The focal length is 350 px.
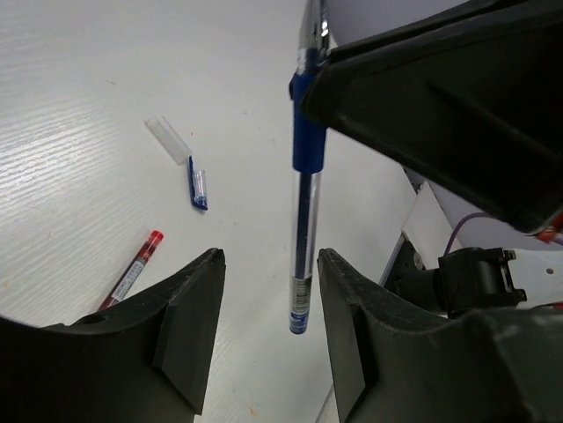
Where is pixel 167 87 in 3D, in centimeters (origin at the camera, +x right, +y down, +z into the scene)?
(-10.6, -11.7, 31.1)

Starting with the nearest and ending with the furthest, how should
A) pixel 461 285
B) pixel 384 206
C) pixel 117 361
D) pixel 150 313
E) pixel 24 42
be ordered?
pixel 117 361 → pixel 150 313 → pixel 24 42 → pixel 461 285 → pixel 384 206

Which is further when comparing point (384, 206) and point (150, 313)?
point (384, 206)

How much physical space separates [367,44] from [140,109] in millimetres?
238

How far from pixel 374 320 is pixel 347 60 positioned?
0.226ft

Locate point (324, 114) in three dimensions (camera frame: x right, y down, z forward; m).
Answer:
(0.011, -0.029, 0.098)

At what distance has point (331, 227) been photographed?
1.403ft

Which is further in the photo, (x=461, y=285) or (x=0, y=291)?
(x=461, y=285)

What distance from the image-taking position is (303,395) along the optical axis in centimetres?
32.1

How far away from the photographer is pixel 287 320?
33.4 cm

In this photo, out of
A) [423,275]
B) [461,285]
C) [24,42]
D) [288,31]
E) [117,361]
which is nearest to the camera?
[117,361]

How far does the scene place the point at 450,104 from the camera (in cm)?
10.0

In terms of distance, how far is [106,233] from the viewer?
239 mm

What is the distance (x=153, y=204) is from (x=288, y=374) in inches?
7.64

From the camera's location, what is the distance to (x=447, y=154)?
0.109m

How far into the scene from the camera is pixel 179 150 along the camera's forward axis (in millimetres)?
302

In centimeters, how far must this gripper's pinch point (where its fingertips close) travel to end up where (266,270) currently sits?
18.8

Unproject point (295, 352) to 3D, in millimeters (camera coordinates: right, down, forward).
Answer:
(11, 130, 329)

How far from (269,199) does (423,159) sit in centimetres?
26.2

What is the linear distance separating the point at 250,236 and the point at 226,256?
0.118 ft

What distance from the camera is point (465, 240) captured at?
717mm

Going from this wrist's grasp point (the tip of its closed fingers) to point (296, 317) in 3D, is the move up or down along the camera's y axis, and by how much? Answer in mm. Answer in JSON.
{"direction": "down", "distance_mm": 29}

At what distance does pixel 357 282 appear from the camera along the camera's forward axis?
0.328 feet

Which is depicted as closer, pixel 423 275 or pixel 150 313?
pixel 150 313

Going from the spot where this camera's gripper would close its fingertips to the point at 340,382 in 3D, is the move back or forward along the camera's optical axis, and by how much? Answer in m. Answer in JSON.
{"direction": "back", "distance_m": 0.058}

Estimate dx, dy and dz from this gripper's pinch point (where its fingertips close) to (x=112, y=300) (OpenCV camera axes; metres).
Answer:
(-0.107, 0.039, 0.076)

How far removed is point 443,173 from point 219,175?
242 mm
